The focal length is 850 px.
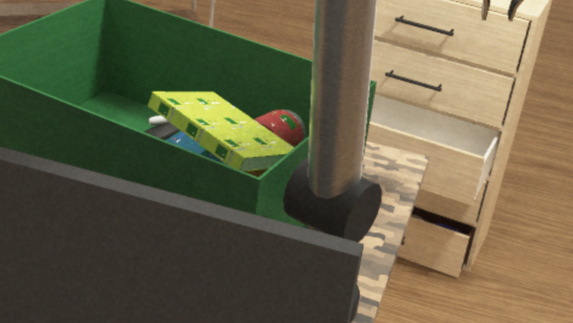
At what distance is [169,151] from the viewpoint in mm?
1248

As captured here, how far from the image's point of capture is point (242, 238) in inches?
30.72

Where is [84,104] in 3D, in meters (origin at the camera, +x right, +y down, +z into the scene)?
(-0.415, -0.118, 1.763)

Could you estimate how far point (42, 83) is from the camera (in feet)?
5.363

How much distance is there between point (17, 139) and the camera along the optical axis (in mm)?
1408

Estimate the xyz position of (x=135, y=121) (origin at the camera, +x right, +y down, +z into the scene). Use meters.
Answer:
(-0.304, -0.081, 1.725)

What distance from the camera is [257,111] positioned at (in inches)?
64.81

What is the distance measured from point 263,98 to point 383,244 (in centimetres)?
37.5

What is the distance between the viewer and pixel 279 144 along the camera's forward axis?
137.8cm

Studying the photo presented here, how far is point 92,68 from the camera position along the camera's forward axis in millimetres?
1752

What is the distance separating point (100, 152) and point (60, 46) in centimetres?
41.0

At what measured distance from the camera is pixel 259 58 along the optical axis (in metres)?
1.591

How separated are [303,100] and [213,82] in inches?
7.88

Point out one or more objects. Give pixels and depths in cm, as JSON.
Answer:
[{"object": "book", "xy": [220, 129], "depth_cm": 133.4}]

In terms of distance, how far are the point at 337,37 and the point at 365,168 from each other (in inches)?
27.01
